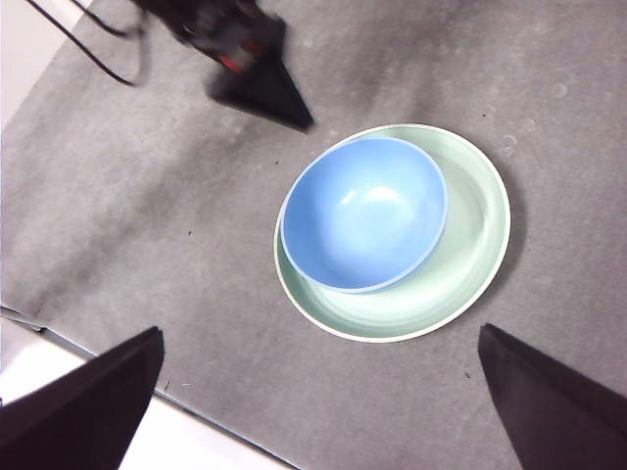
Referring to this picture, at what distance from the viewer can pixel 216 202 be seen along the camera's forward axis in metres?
0.483

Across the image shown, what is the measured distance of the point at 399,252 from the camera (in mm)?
377

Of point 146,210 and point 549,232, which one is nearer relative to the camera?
point 549,232

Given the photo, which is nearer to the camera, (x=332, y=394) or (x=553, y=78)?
(x=332, y=394)

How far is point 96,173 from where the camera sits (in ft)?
1.915

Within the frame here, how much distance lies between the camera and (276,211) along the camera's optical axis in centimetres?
44.9

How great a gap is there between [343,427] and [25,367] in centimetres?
37.0

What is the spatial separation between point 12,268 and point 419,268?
1.699ft

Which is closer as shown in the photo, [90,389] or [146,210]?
[90,389]

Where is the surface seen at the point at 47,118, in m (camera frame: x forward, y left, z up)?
(0.691, 0.426, 0.179)

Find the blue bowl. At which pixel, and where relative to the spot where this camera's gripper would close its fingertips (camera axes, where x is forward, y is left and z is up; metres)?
(362, 211), offset (0.287, -0.038, 0.051)

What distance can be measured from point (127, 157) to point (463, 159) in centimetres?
42.2

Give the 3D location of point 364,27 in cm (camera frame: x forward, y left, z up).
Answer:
(51.3, -5.0, 23.8)

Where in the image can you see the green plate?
[471, 244]

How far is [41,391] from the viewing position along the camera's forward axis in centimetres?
8.7

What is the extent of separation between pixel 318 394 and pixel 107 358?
0.277 m

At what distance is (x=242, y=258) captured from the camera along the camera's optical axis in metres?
0.439

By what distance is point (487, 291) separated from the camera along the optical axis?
342mm

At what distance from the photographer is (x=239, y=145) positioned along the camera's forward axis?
50.6cm
